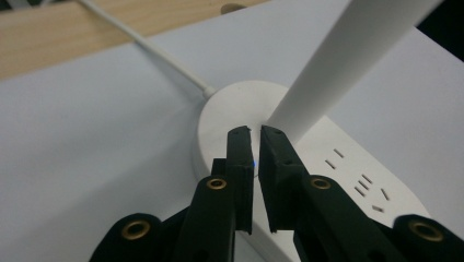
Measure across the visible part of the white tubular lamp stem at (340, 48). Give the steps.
Actual size ≈ 2.1 cm
Edges: (327, 35), (364, 73)
Size in the image = √((364 − 327)² + (73 − 35)²) = 53 px
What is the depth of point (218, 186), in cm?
7.0
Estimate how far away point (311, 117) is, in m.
0.120
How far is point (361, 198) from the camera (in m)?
0.147
